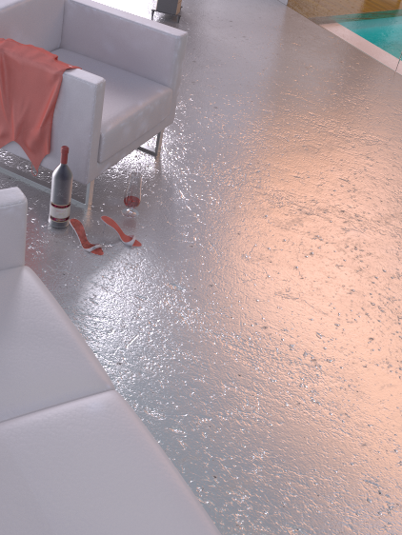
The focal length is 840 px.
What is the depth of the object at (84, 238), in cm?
412.8
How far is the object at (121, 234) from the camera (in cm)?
420.9
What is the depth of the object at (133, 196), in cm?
435.6
